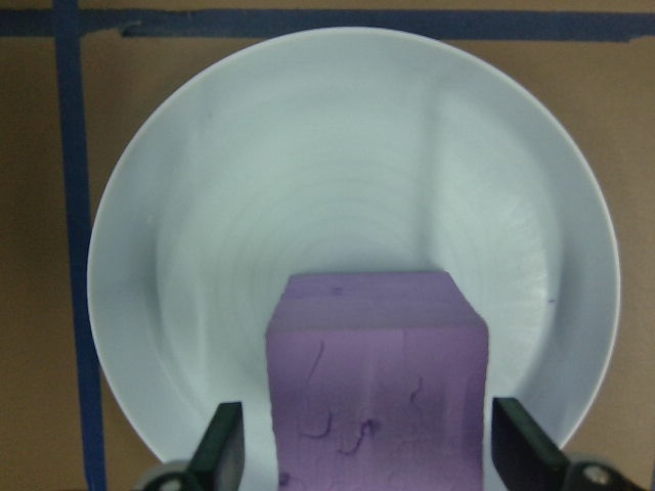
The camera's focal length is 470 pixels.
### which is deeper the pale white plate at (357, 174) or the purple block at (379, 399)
The pale white plate.

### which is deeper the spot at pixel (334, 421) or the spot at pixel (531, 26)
The spot at pixel (531, 26).

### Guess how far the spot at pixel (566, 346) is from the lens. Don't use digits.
Eighteen centimetres.

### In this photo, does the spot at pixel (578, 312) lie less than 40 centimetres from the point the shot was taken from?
Yes.

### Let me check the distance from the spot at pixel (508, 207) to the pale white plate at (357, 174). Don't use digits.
Six centimetres.

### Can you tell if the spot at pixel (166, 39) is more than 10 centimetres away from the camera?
Yes.

